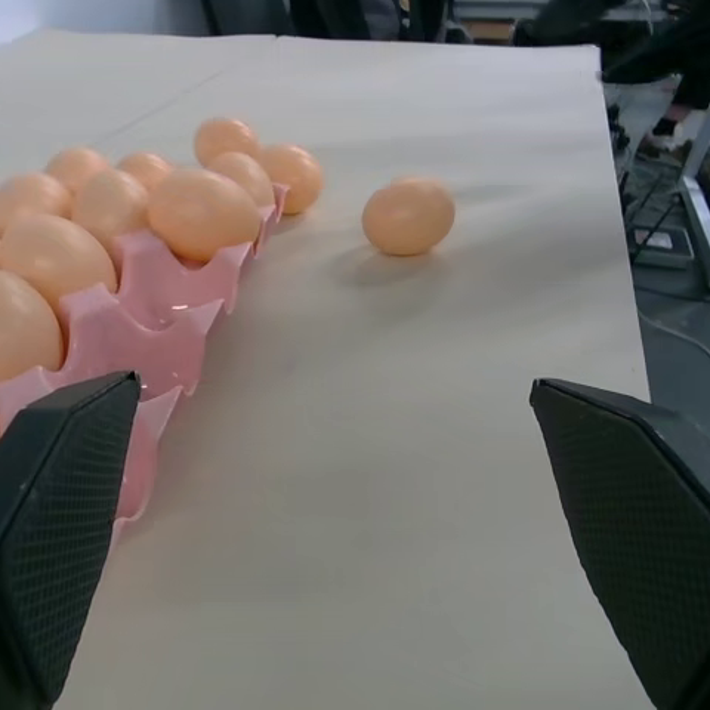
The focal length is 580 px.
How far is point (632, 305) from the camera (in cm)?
25.0
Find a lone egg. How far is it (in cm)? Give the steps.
Position in the image: (410, 218)
Edges: (361, 217), (454, 217)
Span in pixels = 454 − 361 = 93 px
Physical span ≈ 4.2 cm
Distance from the camera = focal length × physical span / span in pixels = 580 × 4.2 / 93 = 26.2 cm
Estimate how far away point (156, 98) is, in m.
0.54
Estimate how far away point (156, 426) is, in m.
0.17
